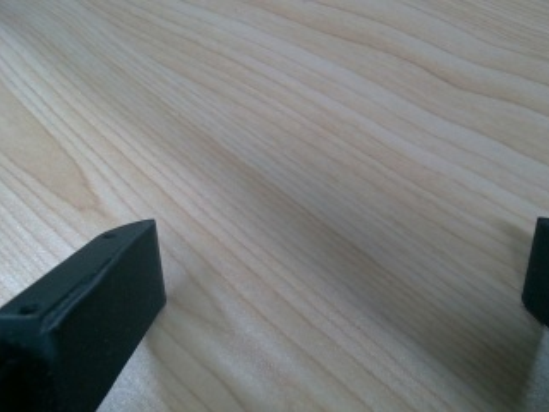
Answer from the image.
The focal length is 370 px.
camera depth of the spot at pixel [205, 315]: 3.8 inches
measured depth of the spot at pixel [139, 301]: 2.9 inches
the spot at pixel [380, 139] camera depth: 4.6 inches
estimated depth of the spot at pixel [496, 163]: 4.3 inches
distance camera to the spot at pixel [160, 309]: 3.7 inches
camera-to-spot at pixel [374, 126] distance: 4.7 inches
